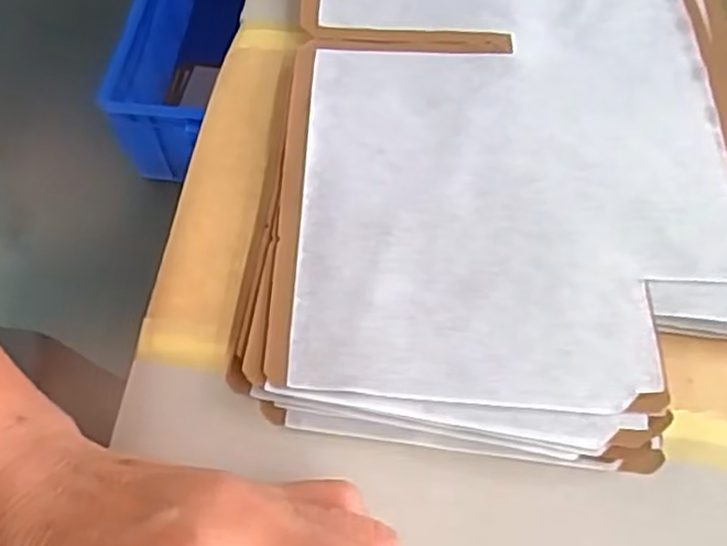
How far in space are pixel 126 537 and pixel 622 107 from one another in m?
0.268

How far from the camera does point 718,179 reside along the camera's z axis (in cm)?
31.8

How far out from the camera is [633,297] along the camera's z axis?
0.289m

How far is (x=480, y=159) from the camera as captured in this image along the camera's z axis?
316 millimetres

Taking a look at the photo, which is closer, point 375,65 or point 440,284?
point 440,284

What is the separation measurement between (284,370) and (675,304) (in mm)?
150

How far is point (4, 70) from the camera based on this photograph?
196.5 centimetres

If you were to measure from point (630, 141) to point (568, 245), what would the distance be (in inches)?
2.47

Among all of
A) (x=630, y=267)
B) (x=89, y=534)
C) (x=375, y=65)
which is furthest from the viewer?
(x=375, y=65)

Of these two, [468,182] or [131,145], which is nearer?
[468,182]

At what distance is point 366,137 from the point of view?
0.316 metres

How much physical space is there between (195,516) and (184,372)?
0.297 feet

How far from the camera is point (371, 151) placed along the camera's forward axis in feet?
1.031

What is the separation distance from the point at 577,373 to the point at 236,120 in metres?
0.180

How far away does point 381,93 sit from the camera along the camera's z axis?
32.8cm

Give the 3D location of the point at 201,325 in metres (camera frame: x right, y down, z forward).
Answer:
(-0.064, 0.021, 0.286)

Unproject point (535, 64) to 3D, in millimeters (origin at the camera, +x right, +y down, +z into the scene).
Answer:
(80, -98, 343)

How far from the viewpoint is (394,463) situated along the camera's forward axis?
0.267 m

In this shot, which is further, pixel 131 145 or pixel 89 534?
pixel 131 145

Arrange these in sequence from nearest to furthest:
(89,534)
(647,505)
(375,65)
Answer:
(89,534), (647,505), (375,65)

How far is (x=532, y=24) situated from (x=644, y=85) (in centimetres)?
5.9

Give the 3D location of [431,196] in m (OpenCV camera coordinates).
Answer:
(0.028, -0.032, 0.305)

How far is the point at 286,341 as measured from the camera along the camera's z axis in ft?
0.900
